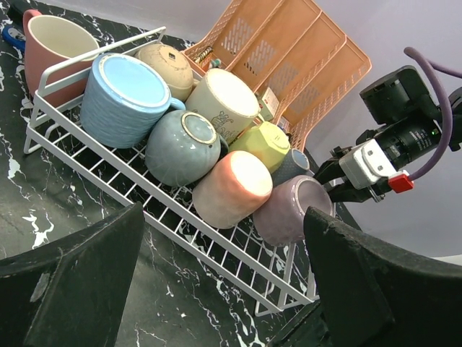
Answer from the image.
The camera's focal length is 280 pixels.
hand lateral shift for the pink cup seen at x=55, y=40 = Left by 23.0 centimetres.
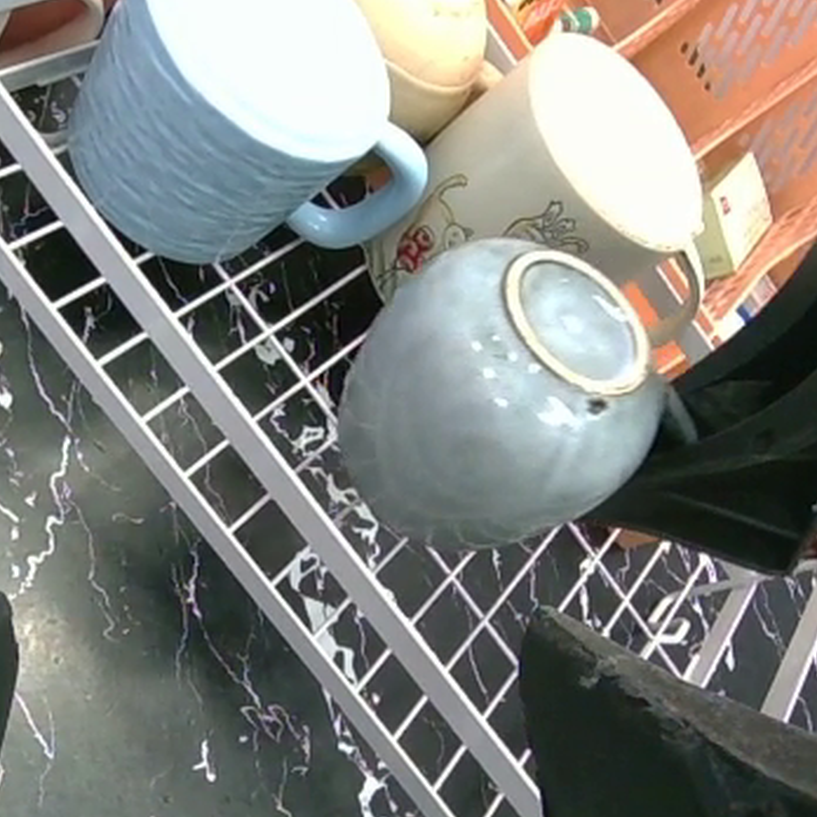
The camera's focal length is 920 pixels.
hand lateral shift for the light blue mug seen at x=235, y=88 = Left by 1.2 centimetres.
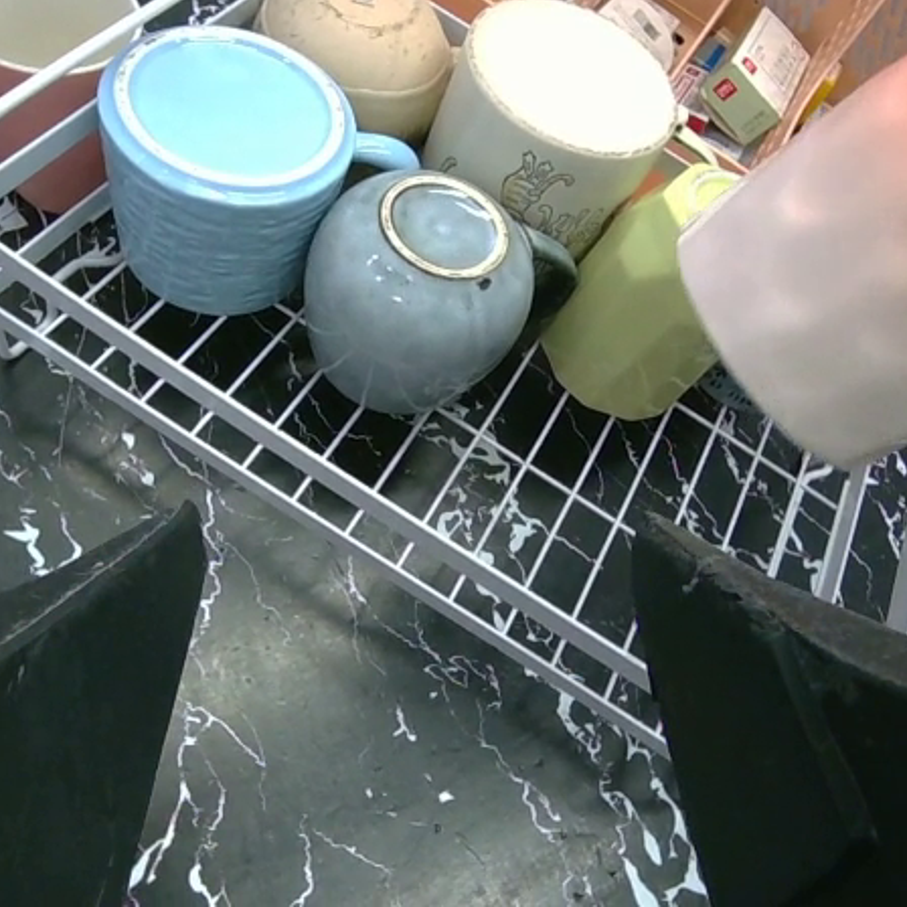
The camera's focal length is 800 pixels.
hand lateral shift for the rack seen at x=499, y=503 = Right by 4.0 centimetres.
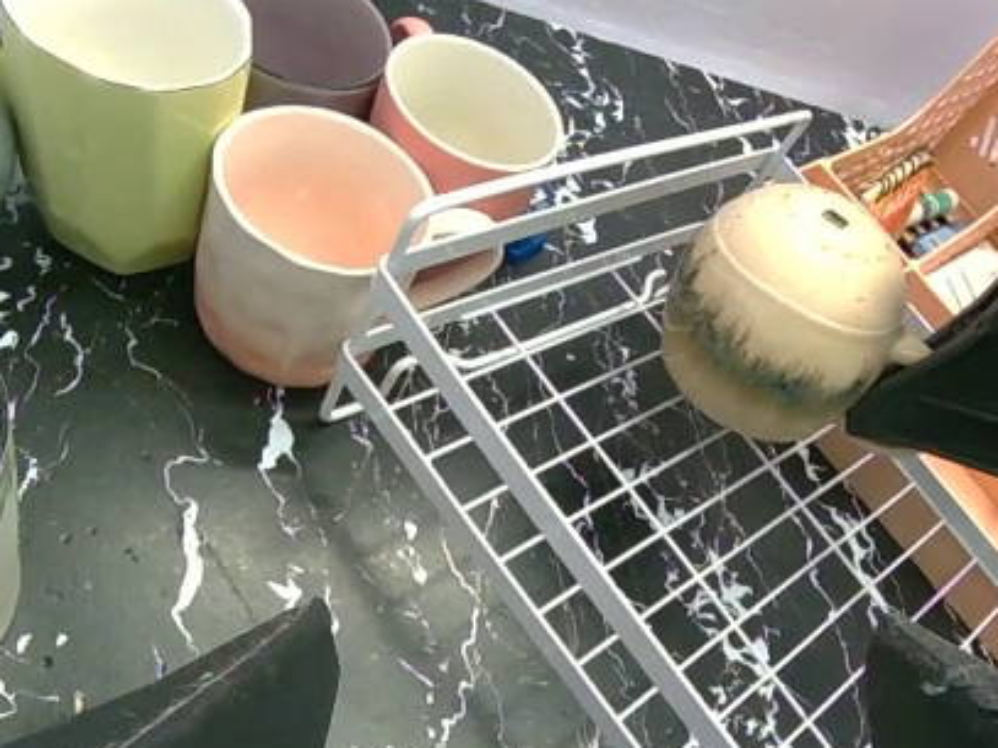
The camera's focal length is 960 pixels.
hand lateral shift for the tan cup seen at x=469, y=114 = Left by 6.5 centimetres.
